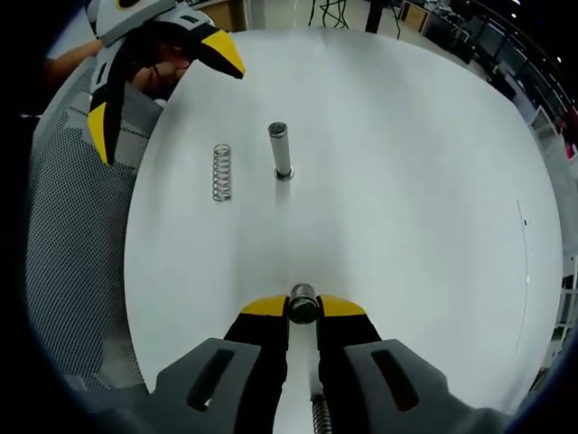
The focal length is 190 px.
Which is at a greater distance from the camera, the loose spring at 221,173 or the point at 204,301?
The loose spring at 221,173, it's more distant.
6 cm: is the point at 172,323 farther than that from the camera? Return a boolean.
True
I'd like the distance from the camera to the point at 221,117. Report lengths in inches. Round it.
Roughly 7 in.
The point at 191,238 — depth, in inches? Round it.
About 6 in from the camera.
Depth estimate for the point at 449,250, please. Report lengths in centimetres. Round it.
14 cm, roughly.
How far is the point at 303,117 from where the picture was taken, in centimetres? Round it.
The depth is 18 cm.
